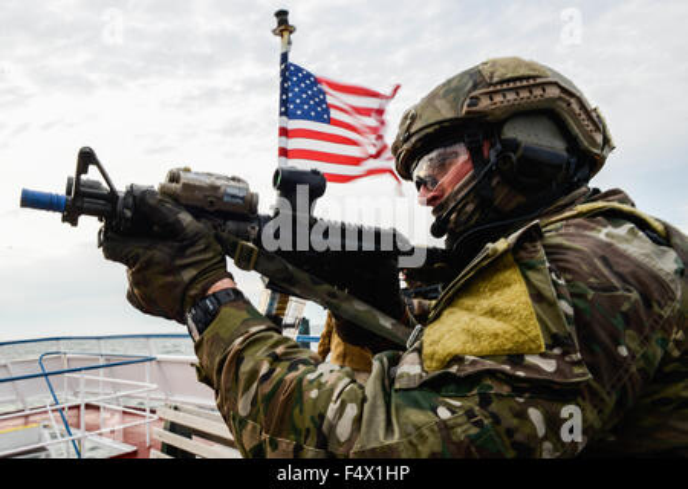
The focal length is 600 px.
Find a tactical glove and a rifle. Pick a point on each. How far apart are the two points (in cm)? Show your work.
Tactical glove: pixel (167, 257), depth ≈ 71.9 cm
Rifle: pixel (253, 233), depth ≈ 80.4 cm
Gap across the image ≈ 9.5 cm
Depth gap = 80.4 − 71.9 = 8.5 cm
Total distance = √(gap across the image² + depth gap²) = √(9.5² + 8.5²) = 12.7 cm
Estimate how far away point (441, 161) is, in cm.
75.2
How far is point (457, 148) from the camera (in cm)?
74.2
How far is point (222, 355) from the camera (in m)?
0.61
